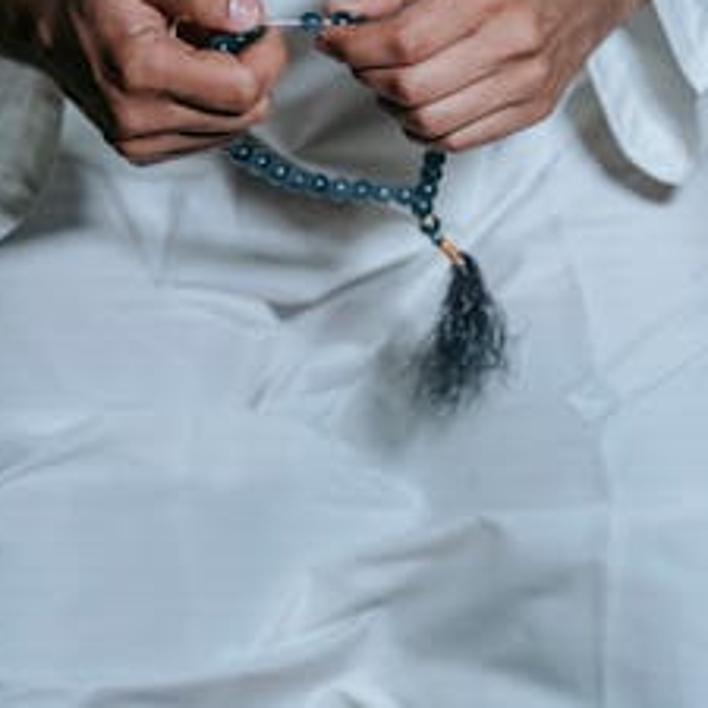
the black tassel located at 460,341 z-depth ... 1393 millimeters
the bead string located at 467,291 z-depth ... 1389 millimeters
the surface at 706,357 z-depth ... 1436 millimeters
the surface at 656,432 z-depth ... 1414 millimeters
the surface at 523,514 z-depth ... 1399 millimeters
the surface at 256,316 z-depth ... 1458 millimeters
